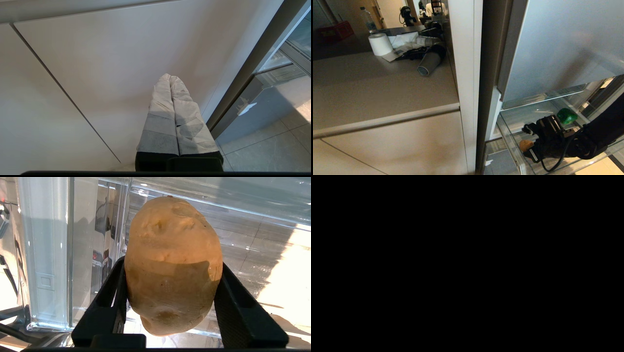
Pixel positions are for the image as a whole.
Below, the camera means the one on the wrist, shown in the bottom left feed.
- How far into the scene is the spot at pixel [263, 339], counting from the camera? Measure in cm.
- 6.2 cm
